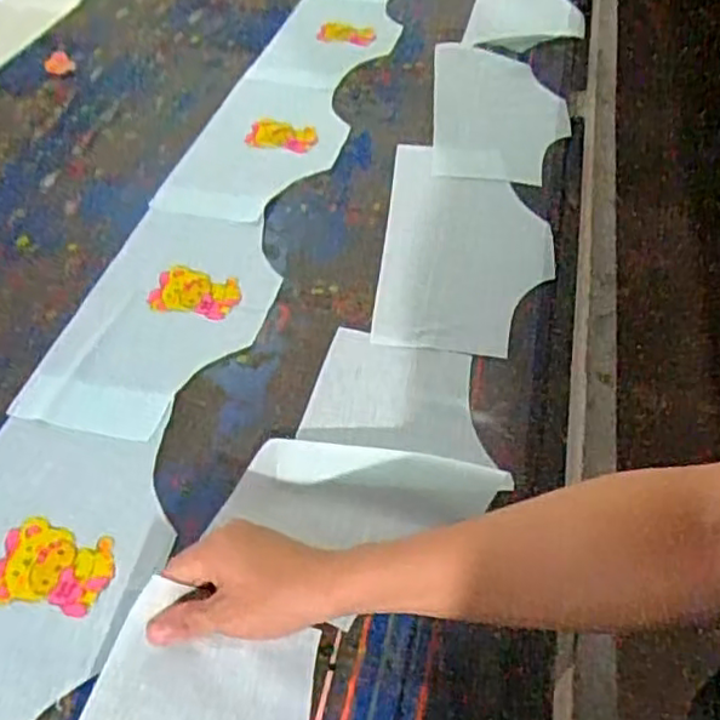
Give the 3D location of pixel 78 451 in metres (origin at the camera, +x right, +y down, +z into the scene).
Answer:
(-0.226, 0.073, 0.613)

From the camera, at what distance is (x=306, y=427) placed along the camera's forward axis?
2.065ft

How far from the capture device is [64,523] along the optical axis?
57.4 cm

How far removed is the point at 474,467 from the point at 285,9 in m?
0.932

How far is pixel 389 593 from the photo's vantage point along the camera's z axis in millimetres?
467

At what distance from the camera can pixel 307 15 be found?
1088 mm

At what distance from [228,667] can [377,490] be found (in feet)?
0.555

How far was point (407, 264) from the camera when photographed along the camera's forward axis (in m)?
0.778

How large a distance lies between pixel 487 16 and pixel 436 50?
0.492ft

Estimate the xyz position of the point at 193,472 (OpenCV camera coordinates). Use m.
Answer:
(-0.133, 0.090, 0.610)

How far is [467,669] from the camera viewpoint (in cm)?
50.2

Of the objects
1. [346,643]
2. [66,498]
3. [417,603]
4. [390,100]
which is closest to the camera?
[417,603]

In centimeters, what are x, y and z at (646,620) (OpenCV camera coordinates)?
(15.9, 14.4, 42.3)

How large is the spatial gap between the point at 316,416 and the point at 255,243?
0.819 feet

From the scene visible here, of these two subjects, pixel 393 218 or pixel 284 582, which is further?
pixel 393 218

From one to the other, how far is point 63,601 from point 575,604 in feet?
1.129

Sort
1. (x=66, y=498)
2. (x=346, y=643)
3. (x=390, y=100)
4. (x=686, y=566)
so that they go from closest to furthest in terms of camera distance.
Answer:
(x=686, y=566) → (x=346, y=643) → (x=66, y=498) → (x=390, y=100)

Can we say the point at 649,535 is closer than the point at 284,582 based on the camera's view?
Yes

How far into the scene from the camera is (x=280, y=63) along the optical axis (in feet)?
3.458

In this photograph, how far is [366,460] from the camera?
0.594 m

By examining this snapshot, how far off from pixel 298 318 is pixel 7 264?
1.031 ft

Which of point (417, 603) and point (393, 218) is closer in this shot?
point (417, 603)

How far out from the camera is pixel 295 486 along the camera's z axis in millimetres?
594
